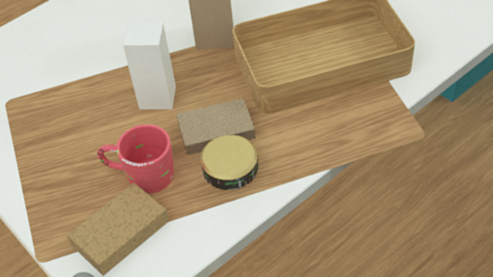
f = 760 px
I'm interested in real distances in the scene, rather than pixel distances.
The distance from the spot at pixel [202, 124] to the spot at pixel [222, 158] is 0.09 metres.
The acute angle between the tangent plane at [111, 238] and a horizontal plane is 0 deg.
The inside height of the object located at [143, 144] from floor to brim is 0.07 metres.
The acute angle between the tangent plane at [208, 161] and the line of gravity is 89 deg.
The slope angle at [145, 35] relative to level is 0 deg.
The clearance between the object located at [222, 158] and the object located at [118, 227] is 0.08 metres.
